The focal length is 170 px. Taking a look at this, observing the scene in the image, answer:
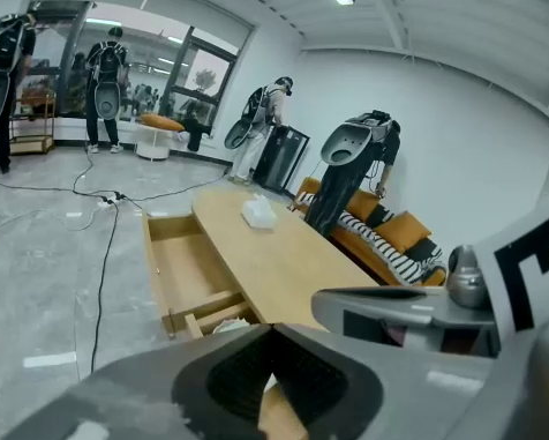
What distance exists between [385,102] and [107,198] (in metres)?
3.037

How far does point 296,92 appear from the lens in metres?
2.760

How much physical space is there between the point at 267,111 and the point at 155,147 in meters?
1.508

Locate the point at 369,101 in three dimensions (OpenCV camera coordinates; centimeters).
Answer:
(125.6, -158.4, 193.7)

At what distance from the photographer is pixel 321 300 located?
0.128 meters

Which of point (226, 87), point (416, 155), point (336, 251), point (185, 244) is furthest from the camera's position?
point (226, 87)

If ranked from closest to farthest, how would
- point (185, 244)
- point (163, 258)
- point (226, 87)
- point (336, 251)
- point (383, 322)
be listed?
point (383, 322)
point (163, 258)
point (185, 244)
point (336, 251)
point (226, 87)

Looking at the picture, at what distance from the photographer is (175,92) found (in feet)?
7.309

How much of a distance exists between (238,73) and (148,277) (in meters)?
3.196

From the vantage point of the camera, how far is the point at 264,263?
416mm

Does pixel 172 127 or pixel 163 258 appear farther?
pixel 172 127

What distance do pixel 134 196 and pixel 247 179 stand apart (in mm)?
1550

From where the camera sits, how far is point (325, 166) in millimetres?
2428

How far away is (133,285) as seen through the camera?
0.594m

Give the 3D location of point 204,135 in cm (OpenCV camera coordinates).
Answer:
(-117.2, -146.1, 271.7)

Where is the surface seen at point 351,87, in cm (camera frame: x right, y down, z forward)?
(110.1, -191.0, 209.2)

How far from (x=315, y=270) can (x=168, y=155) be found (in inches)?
114.30

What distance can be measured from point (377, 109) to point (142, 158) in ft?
10.171

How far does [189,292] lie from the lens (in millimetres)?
372

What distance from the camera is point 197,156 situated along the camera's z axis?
9.186 feet

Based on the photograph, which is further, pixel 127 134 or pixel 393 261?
pixel 127 134

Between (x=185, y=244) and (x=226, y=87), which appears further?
(x=226, y=87)

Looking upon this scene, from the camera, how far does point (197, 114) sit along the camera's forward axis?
8.630 ft
